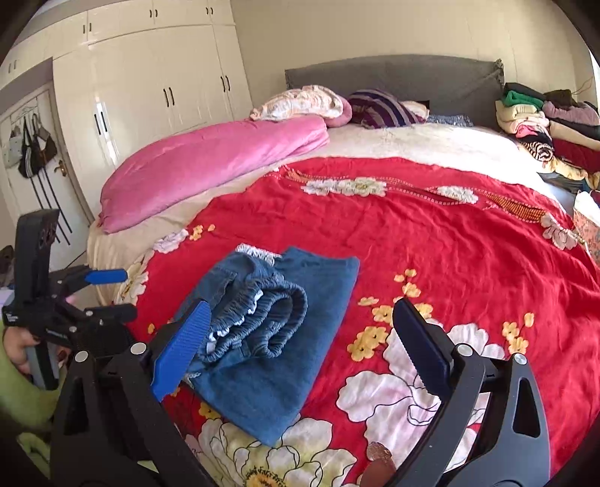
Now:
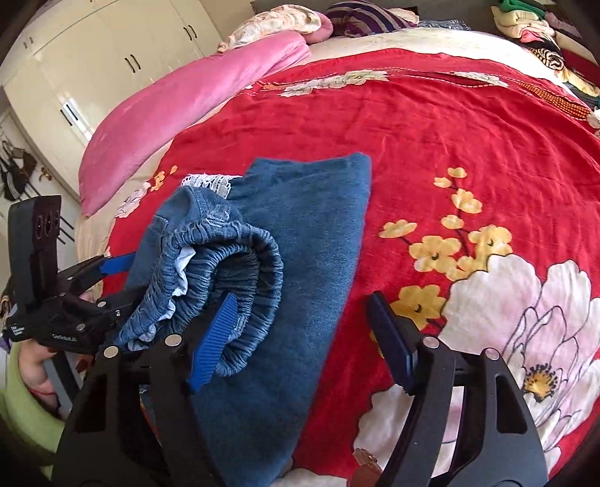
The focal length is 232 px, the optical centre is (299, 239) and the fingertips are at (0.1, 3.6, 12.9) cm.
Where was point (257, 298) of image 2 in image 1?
[289, 321]
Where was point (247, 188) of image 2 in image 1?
[285, 264]
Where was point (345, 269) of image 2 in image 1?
[339, 314]
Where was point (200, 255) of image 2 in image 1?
[266, 295]
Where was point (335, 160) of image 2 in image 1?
[340, 259]
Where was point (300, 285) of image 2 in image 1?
[314, 319]
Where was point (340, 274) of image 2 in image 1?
[336, 316]
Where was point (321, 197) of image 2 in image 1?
[330, 279]
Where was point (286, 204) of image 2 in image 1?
[309, 279]
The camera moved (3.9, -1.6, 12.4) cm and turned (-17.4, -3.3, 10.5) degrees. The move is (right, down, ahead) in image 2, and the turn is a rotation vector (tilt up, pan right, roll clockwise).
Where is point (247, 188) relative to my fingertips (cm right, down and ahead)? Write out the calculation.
Match in image 1: (285, 264)
Lens distortion: small
With the camera's turn undone = (285, 264) rotated by (17.4, 3.3, -10.5) degrees = (297, 194)
Disparity in x = 297 - 247 = 50 px
Pixels from centre = 297 - 299 = -2 px
Depth = (focal length * move right - pixels from centre * move ahead) / disparity = (232 * 3.9 - (-2) * 12.4) / 50 = (904.8 - (-24.8)) / 50 = 929.6 / 50 = 18.6 cm
Right of the camera ≈ -4.3 cm
Down from the camera ≈ -4.3 cm
Offset = (right, down, depth) - fingertips = (-4.3, -4.3, 18.6) - (0.1, 3.6, 12.9) = (-4.4, -7.9, 5.7) cm
Between the fingers? no
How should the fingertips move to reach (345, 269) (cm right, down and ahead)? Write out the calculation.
Match in image 1: (339, 314)
Lens distortion: too large to triangulate
Depth by eye ≈ 11.6 cm
Right of the camera = (x - centre x) * depth / focal length = (345 - 299) * 11.6 / 232 = 2.3 cm
Down from the camera = (y - centre y) * depth / focal length = (269 - 239) * 11.6 / 232 = 1.5 cm
Offset = (right, down, depth) - fingertips = (2.3, 1.5, 11.6) - (0.1, 3.6, 12.9) = (2.2, -2.1, -1.3) cm
Between the fingers? no
